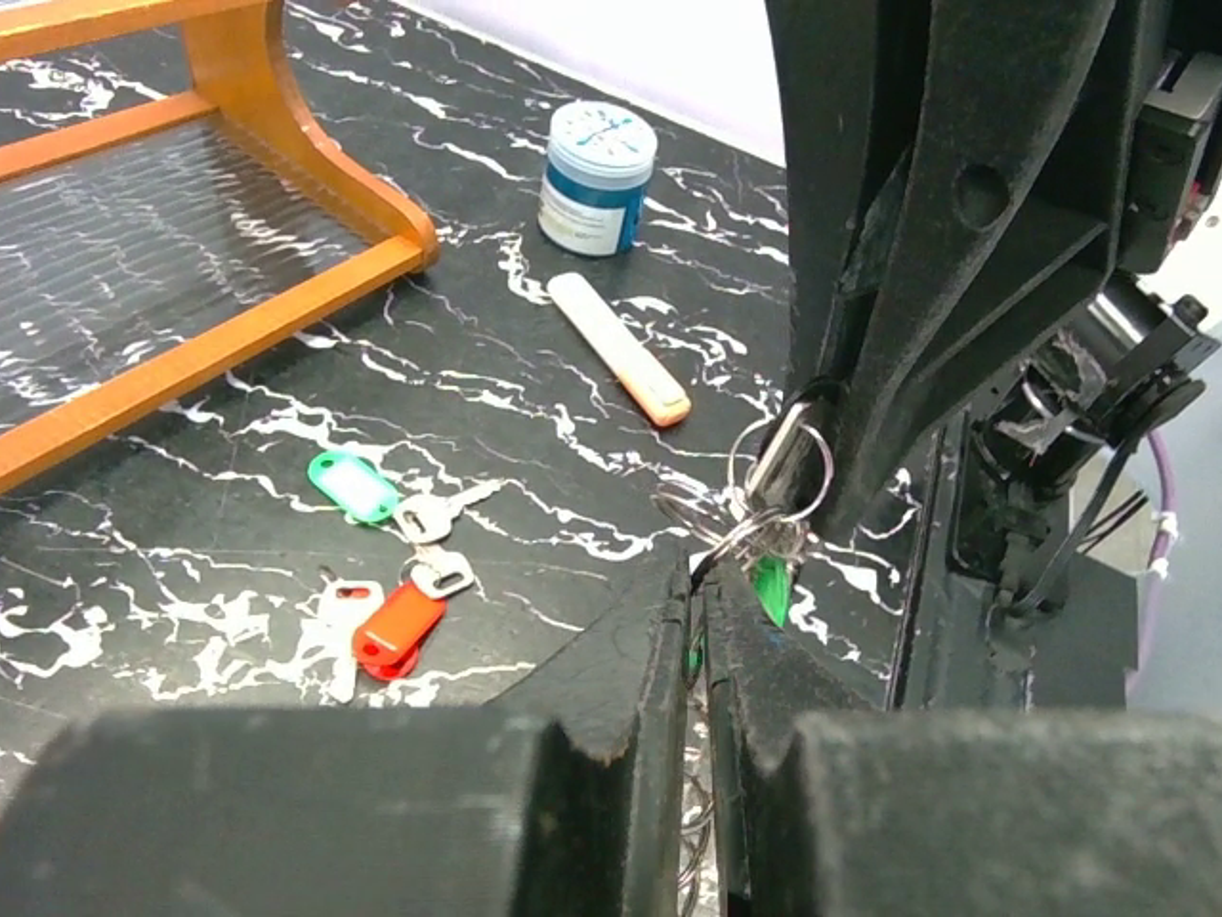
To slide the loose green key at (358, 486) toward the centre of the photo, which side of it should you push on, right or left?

left

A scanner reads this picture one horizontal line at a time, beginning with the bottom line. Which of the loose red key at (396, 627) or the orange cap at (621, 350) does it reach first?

the loose red key

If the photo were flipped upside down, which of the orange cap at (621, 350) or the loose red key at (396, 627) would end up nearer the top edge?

the loose red key

